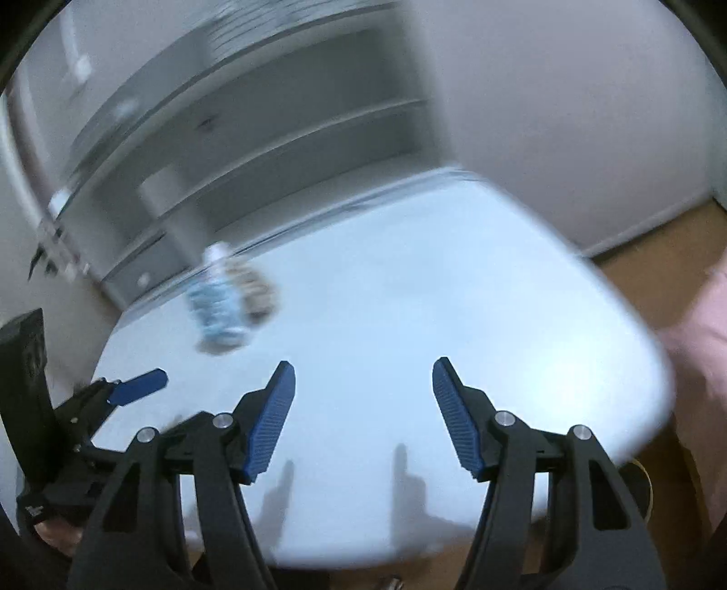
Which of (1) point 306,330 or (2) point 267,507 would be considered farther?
(1) point 306,330

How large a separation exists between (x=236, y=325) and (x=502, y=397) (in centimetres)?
23.9

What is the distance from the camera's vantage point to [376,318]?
0.23m

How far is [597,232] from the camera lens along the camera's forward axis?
765 millimetres

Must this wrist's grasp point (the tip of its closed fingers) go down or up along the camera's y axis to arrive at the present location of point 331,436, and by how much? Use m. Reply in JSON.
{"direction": "down", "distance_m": 0.058}

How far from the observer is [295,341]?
247 millimetres

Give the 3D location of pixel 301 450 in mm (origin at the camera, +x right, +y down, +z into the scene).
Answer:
(-45, 107, 171)

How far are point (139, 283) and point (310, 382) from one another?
520 mm

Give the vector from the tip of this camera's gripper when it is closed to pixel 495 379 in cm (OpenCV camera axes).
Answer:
(8.4, 1.7, 3.5)

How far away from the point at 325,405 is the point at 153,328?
36.7cm

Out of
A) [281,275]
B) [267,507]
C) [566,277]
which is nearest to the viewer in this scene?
[267,507]

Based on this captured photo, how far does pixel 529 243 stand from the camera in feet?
0.77

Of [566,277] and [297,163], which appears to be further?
[297,163]

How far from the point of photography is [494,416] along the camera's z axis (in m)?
0.07

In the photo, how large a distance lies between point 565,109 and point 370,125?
0.57m

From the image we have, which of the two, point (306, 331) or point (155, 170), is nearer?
point (306, 331)

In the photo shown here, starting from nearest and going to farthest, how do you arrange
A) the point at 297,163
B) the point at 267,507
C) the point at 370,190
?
the point at 267,507
the point at 370,190
the point at 297,163

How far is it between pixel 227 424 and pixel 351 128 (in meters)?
0.55

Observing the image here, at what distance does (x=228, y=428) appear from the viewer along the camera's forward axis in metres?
0.07

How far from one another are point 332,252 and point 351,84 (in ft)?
1.18

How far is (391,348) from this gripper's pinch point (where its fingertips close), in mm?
82

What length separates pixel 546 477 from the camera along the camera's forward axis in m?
0.11

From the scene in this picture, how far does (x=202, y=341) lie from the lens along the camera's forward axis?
0.29m

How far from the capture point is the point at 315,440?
174 mm

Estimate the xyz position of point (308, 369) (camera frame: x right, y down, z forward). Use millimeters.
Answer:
(-47, 58, 220)

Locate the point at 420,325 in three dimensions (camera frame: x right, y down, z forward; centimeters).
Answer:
(4.3, 2.1, 21.6)

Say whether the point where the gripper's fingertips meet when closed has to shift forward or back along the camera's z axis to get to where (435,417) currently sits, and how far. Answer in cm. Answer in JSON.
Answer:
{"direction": "forward", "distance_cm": 3.2}
